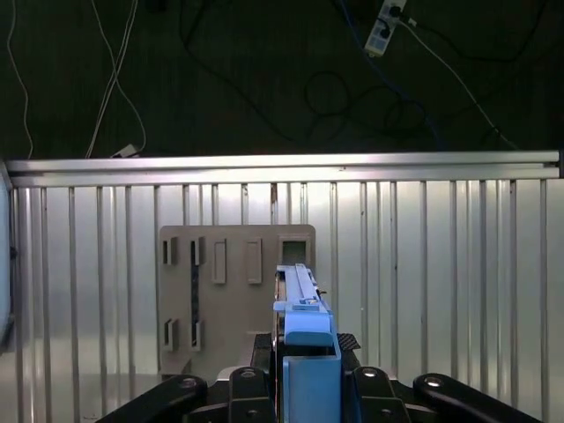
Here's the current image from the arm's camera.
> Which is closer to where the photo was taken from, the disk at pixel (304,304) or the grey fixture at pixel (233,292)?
Pretty sure it's the disk.
